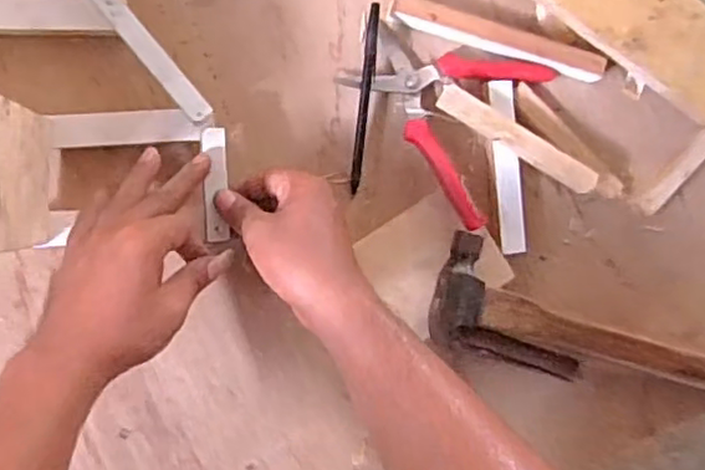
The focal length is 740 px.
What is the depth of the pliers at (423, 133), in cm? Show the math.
Opposite edges: (368, 12), (553, 79)
Actual span across the line of sight ≈ 16.1 cm
Apparent span = √((553 − 368)² + (79 − 12)²) = 197 px
Depth = focal length × actual span / apparent span = 740 × 16.1 / 197 = 60.5 cm
